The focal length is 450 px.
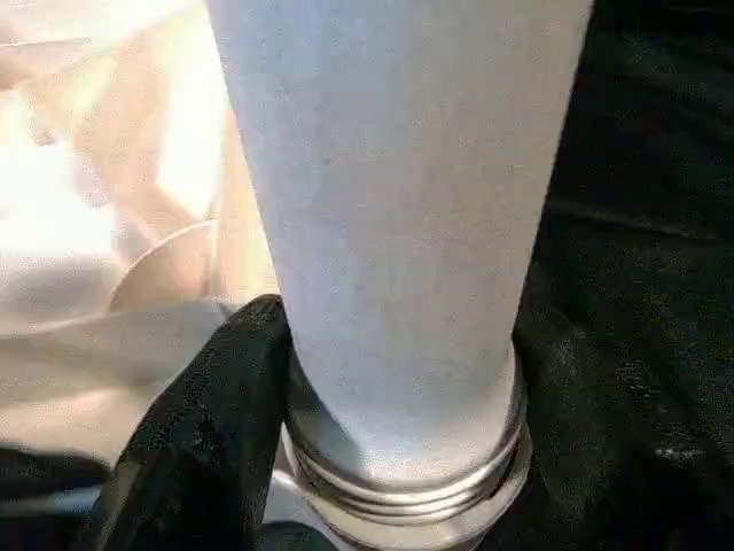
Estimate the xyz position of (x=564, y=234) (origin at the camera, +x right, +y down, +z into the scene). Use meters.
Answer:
(0.097, -0.022, 0.223)

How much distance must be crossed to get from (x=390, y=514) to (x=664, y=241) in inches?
7.73

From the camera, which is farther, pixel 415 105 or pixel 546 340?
pixel 546 340

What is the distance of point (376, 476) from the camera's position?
0.088 m

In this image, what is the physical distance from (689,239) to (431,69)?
223 millimetres

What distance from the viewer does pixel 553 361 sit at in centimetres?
8.1

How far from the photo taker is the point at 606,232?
0.221m

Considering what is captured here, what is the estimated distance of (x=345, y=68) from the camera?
1.79 inches

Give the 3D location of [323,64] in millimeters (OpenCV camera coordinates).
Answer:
(-4, -22, 46)

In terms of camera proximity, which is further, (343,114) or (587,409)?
(587,409)

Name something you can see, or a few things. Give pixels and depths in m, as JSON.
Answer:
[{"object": "round corner socket", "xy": [401, 483], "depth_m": 0.088}]

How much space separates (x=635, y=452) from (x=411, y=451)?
0.039 metres

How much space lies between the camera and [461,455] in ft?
0.288

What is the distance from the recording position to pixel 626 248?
212 mm

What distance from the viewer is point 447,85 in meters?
0.046

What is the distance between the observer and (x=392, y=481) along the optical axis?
88mm

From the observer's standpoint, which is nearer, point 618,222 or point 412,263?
point 412,263

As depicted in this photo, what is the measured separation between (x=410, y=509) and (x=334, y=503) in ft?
0.050
